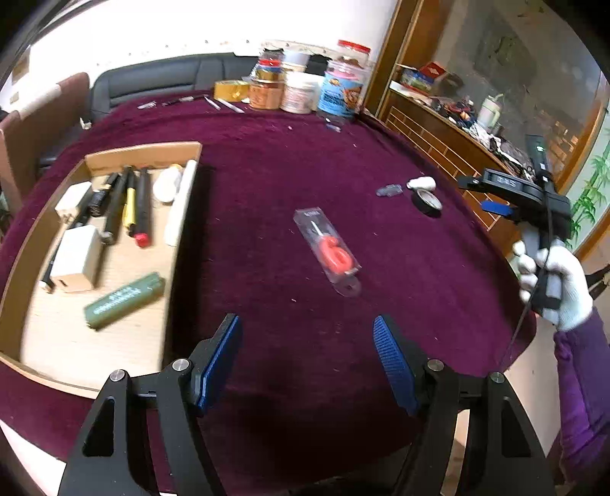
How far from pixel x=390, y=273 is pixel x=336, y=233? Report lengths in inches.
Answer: About 2.9in
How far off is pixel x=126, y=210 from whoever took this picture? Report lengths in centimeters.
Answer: About 20.0cm
